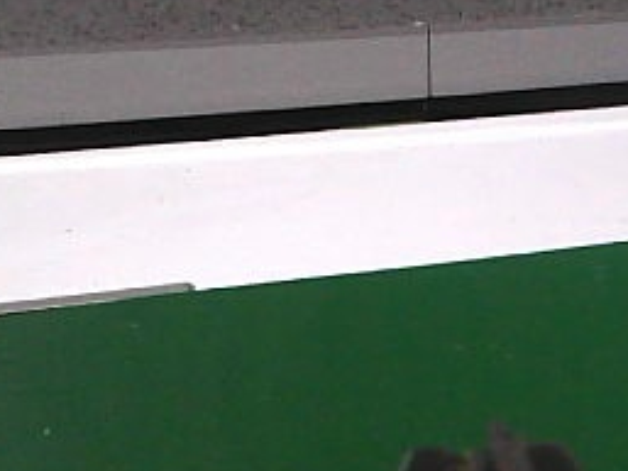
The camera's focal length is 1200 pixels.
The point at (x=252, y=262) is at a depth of 531 mm.
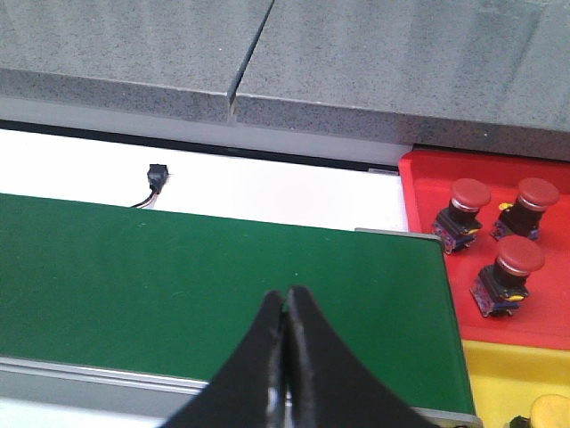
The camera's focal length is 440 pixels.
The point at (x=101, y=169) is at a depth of 539 mm.
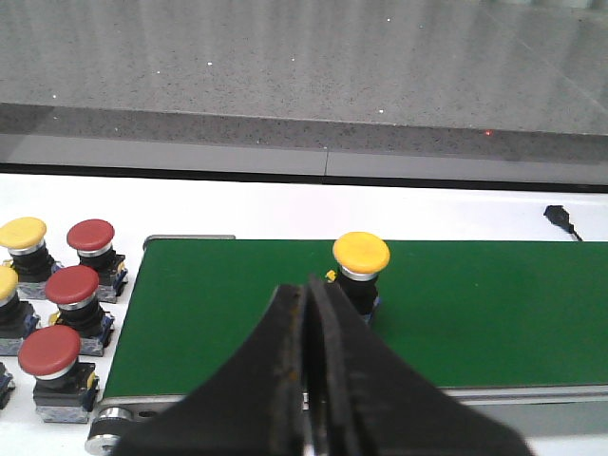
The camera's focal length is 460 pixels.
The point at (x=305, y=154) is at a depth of 596 mm.
